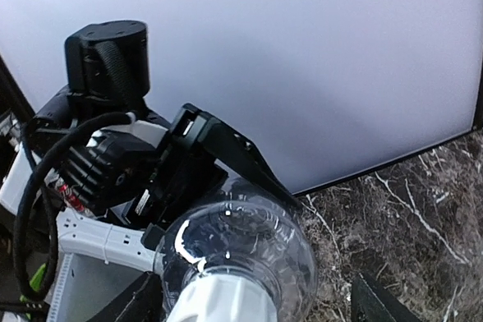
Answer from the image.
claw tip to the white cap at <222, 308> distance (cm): 3.4
